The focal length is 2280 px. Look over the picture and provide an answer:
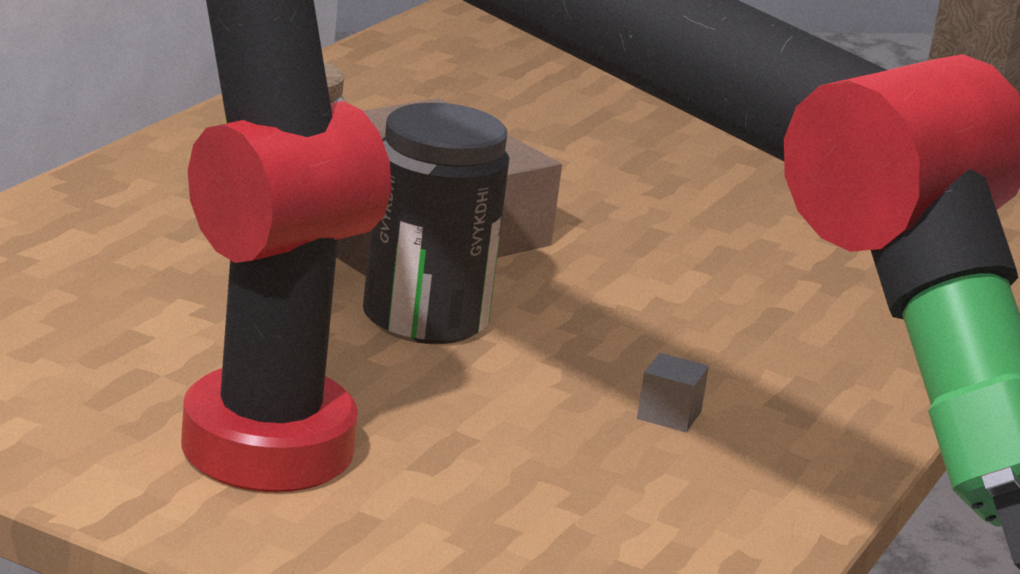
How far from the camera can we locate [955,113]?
0.991 meters

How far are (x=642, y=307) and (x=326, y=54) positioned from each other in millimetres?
522

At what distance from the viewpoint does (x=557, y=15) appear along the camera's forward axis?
42.85 inches

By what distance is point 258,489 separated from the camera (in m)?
1.278

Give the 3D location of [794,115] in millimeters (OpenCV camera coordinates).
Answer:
(127, -76, 1014)

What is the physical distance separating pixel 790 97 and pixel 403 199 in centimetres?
45.8

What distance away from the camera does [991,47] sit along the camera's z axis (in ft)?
11.796

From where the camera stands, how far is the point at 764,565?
1.272m

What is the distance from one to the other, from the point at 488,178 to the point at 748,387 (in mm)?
218

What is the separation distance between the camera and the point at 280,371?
1.271 metres

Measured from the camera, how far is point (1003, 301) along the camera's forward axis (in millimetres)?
977

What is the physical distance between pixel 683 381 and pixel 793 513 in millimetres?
117

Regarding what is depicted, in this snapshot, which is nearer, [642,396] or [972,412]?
[972,412]

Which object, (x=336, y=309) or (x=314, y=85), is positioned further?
(x=336, y=309)

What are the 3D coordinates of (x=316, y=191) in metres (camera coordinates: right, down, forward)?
(-0.104, -0.051, 1.220)

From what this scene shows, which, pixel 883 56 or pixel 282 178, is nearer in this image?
pixel 282 178

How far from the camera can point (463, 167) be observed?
1429 mm
